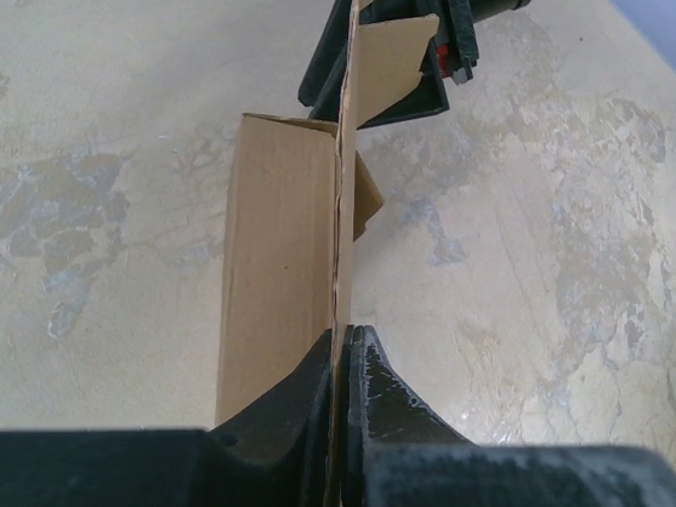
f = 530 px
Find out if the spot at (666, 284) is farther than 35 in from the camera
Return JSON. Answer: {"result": false}
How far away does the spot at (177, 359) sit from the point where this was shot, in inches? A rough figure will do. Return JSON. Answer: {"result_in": 12}
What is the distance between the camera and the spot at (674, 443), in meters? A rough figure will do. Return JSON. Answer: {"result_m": 0.38}
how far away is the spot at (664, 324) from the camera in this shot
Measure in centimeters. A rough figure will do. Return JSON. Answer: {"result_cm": 41}
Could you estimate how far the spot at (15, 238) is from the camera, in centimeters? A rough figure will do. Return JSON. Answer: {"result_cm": 31}
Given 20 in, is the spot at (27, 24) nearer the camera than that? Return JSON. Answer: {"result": true}
